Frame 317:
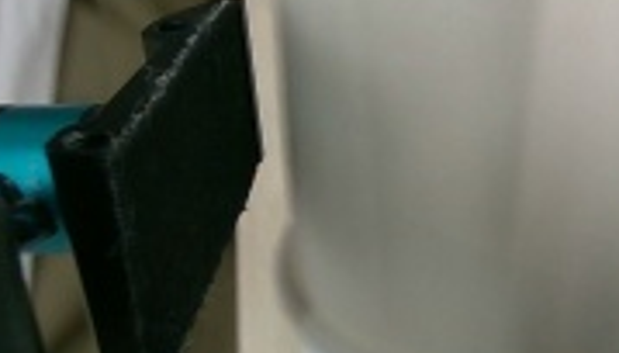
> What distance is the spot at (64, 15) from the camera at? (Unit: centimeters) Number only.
28.1
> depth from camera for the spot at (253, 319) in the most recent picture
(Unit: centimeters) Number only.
19.8
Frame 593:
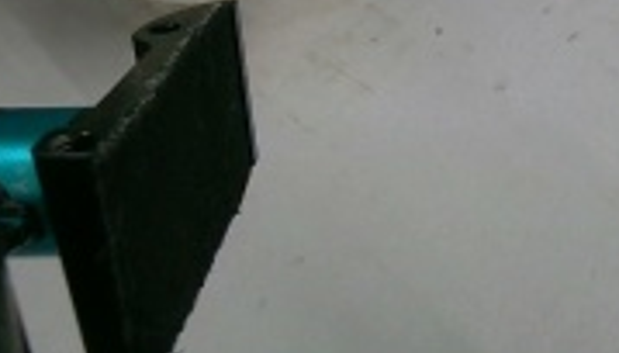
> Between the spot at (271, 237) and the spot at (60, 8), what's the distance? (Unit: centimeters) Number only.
13.1
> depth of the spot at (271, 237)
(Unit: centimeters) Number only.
21.2
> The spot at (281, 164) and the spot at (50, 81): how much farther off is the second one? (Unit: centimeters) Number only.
3.6
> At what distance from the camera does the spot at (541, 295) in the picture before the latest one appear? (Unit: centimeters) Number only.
8.2
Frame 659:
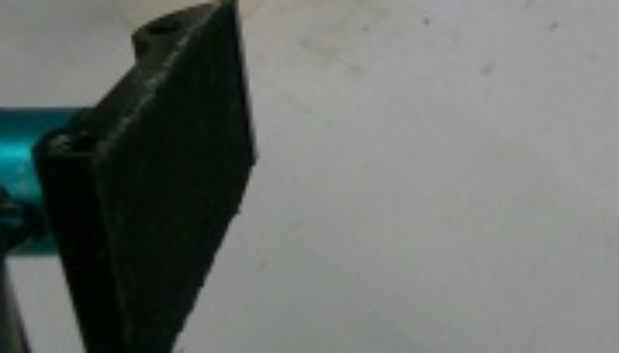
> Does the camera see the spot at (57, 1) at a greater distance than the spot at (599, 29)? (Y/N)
Y
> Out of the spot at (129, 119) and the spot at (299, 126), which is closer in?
spot at (129, 119)
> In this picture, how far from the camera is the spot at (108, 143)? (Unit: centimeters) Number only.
7.6
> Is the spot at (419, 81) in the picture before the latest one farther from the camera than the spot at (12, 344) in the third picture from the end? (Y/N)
Y
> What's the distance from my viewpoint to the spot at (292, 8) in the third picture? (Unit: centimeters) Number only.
27.1
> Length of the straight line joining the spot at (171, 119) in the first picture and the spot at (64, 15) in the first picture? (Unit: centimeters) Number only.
21.2
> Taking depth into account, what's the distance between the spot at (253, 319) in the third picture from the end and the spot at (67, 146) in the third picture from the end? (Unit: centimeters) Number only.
12.8
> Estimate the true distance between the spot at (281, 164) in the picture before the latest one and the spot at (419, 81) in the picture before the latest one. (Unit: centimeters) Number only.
5.0
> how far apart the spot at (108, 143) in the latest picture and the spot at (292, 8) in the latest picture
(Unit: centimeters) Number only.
20.4
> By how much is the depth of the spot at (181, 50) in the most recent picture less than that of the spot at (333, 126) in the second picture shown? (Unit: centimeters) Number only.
13.7
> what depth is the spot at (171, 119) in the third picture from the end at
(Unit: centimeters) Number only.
8.7
